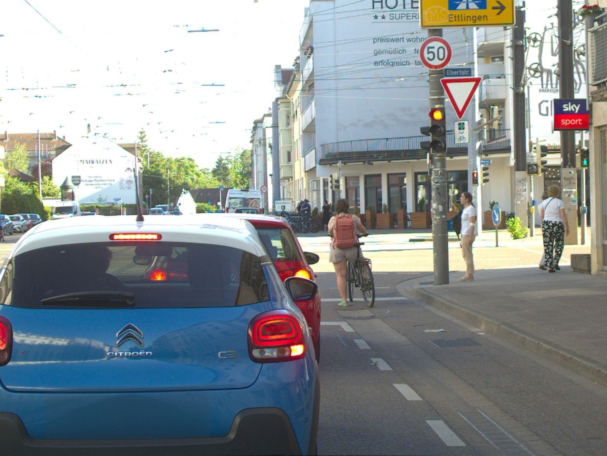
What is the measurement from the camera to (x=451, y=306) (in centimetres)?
1933

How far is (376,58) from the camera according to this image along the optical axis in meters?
73.8

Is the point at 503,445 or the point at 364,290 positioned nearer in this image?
the point at 503,445

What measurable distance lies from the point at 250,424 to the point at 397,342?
32.0ft

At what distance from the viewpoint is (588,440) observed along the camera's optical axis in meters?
8.48

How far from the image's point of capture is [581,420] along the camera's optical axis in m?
9.12

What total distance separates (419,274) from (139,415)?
21985 mm

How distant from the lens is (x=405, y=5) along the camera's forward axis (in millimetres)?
73944

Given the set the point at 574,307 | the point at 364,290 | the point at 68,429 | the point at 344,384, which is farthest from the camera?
the point at 364,290

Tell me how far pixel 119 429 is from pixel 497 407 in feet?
16.7

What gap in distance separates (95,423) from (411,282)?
2003 centimetres

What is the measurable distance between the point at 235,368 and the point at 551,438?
3.71 m

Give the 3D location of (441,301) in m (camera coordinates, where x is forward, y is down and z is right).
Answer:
(20.10, 1.13, 2.14)

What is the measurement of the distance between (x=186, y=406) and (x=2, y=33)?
2575 inches

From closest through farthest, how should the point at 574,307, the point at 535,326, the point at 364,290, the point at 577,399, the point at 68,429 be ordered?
1. the point at 68,429
2. the point at 577,399
3. the point at 535,326
4. the point at 574,307
5. the point at 364,290

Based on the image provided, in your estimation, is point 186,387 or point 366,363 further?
point 366,363

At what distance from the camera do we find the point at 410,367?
12.6 metres

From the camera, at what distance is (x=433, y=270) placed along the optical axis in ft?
95.1

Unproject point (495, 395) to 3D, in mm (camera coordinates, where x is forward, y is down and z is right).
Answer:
(10601, 1356, 1570)

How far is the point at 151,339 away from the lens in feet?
18.5

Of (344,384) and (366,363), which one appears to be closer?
(344,384)

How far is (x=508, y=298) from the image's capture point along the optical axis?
18.9m

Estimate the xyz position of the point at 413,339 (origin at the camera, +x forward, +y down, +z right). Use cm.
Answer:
(1539, 130, 131)
